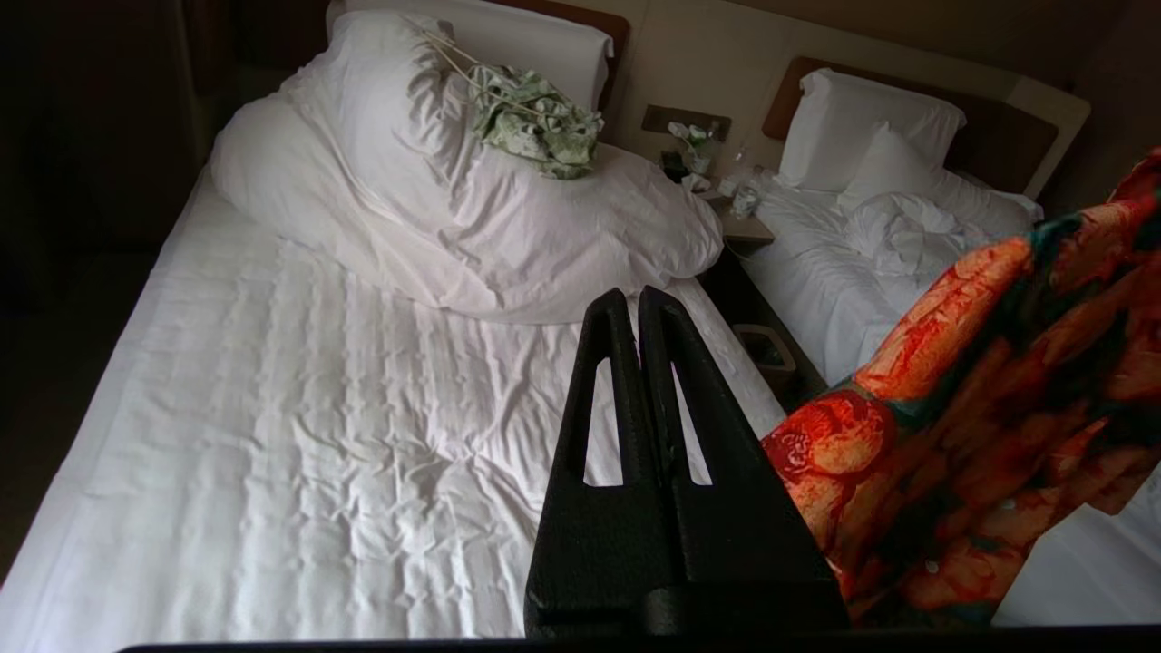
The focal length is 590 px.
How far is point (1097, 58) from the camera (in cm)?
229.5
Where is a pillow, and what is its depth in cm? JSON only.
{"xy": [848, 102], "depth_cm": 209.6}
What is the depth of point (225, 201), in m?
1.231
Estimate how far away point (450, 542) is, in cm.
79.1
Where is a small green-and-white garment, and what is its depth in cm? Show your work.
Pixel: (550, 137)
Endpoints: (476, 88), (594, 153)
Apparent size = √((594 - 476)² + (153 - 88)²) = 135 px
Physical size ≈ 26.3 cm
Distance = focal length · physical size / apparent size = 590 · 26.3 / 135 = 114.9 cm
